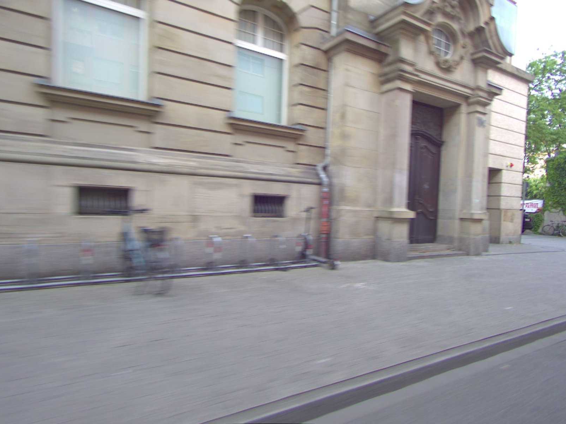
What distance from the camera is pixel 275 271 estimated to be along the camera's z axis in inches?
265

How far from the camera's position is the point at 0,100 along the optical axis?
5369 mm

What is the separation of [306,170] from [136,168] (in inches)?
154

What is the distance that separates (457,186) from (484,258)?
2.16 meters

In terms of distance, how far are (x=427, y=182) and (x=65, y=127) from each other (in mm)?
9562

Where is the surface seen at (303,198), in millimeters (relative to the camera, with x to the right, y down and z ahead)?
(479, -306, 8299)

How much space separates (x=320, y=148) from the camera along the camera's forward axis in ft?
29.0

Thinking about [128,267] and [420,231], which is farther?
[420,231]

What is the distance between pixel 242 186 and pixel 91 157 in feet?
9.50

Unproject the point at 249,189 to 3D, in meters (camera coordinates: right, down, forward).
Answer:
(-0.73, -0.46, 7.51)

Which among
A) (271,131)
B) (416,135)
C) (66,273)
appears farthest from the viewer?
(416,135)

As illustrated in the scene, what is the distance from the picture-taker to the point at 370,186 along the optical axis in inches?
354

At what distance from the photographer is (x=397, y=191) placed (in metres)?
8.78

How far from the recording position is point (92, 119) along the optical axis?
241 inches

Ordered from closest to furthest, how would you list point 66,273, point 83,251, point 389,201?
point 83,251, point 66,273, point 389,201

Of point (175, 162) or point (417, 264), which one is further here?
point (417, 264)

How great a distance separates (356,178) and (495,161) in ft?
31.3

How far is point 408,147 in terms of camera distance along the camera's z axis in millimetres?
10243

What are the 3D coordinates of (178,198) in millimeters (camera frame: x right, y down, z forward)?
(-2029, -250, 6715)

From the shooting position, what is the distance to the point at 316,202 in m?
8.53

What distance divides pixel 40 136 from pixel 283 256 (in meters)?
5.11

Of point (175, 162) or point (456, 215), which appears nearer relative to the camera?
point (175, 162)

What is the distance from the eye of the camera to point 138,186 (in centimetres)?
627
